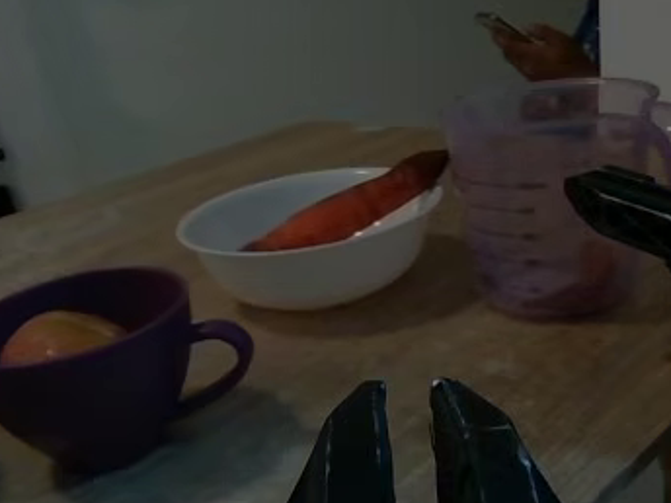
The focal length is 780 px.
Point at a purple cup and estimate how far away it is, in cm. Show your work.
Position in the image: (96, 410)
Opposite edges: (4, 427), (187, 286)
Size in the image = sqrt((187 - 4)**2 + (427 - 286)**2) = 231 px
Real size ~ 9.3 cm
Depth = focal length * real size / size in the image = 780 * 9.3 / 231 = 31.4 cm
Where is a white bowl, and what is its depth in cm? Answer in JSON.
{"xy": [338, 273], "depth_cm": 42.3}
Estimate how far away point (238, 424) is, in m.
0.355
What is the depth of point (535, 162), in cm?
36.7
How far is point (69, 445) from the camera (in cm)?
31.5
